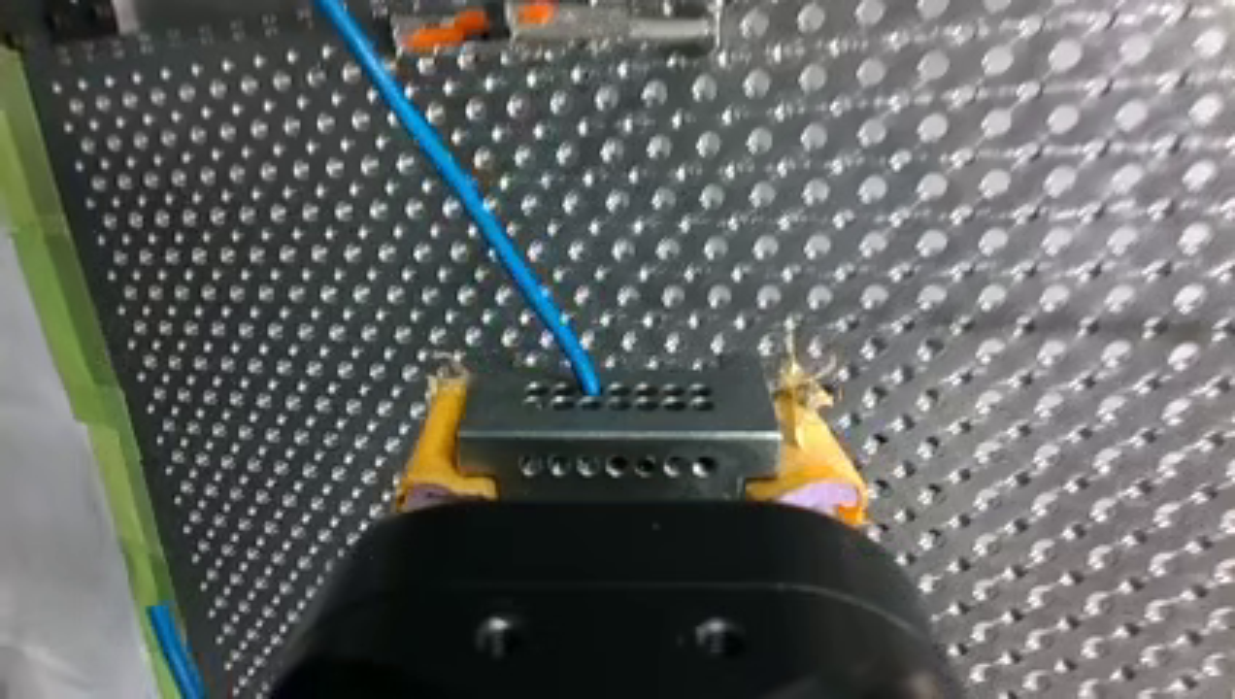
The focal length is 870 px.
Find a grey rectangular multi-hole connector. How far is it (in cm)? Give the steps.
Pixel: (674, 435)
Edges: (458, 435), (775, 427)
Size in the image = √((775 − 458)² + (435 − 427)²) = 317 px
Actual size ≈ 4.1 cm
Depth = focal length × actual size / size in the image = 870 × 4.1 / 317 = 11.3 cm
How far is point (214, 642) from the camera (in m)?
0.571
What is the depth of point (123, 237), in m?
0.476
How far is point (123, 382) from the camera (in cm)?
51.8
